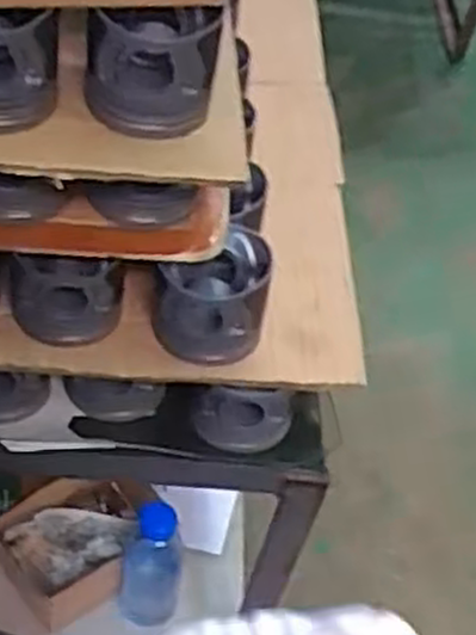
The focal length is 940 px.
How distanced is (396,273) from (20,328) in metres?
1.526

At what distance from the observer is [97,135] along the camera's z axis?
65.0 cm

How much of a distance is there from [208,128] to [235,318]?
0.456ft

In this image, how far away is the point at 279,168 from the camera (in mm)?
980

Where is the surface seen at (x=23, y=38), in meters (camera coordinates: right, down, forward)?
(-0.135, -0.172, 0.607)

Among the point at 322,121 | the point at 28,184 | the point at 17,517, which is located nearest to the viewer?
the point at 28,184

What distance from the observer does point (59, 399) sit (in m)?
0.819

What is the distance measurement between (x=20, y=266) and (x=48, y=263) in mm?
20

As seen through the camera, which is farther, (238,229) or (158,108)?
(238,229)

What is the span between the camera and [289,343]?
2.481ft

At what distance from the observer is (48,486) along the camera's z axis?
1162mm

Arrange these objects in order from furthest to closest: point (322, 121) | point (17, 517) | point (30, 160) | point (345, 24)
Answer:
point (345, 24), point (17, 517), point (322, 121), point (30, 160)

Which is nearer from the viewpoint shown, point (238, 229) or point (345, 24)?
point (238, 229)

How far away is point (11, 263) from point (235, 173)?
0.178 metres

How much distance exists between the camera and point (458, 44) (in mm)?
2813

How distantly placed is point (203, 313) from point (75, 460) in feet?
0.561

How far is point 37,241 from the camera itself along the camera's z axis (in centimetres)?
70.0

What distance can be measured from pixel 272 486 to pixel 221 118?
308 millimetres

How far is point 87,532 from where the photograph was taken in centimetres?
113.8

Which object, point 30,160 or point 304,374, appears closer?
point 30,160

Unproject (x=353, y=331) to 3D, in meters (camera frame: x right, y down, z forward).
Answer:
(0.096, 0.012, 0.792)

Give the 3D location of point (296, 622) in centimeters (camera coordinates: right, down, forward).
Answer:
(1.7, 8.8, 26.5)

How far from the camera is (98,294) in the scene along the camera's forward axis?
72.2 centimetres
